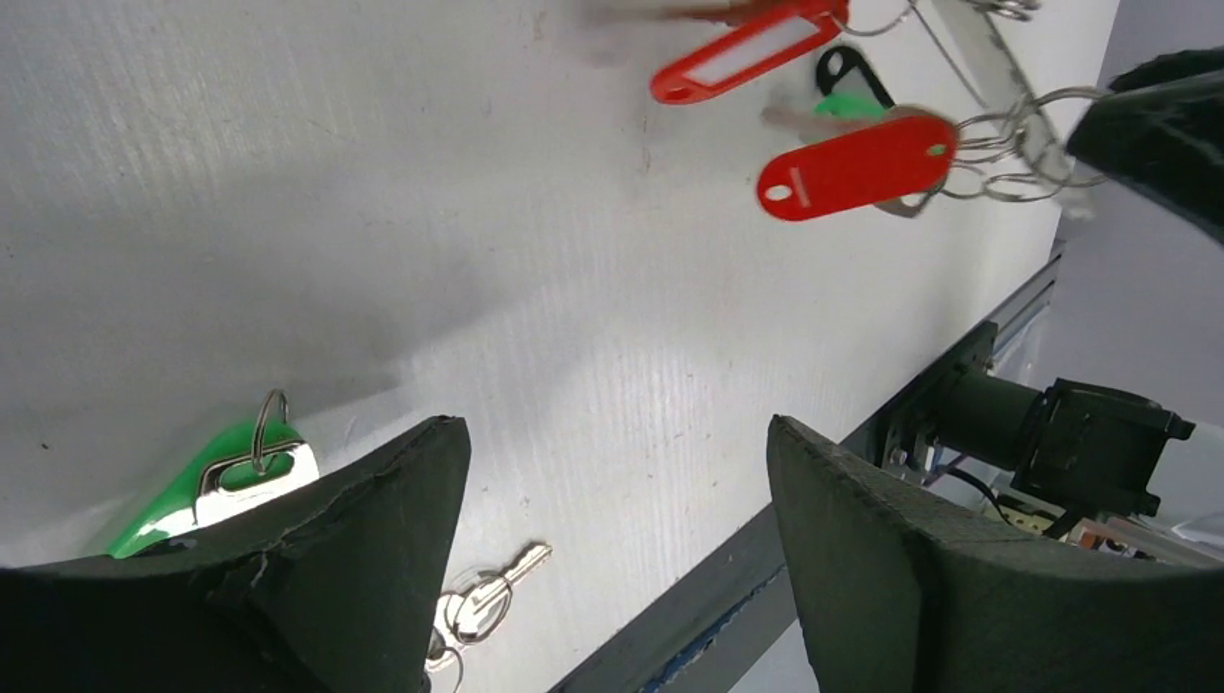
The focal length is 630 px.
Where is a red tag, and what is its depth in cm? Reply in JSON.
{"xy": [885, 162], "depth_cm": 15.6}
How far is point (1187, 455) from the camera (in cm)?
34.9
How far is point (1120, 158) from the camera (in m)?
0.114
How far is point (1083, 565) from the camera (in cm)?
6.1
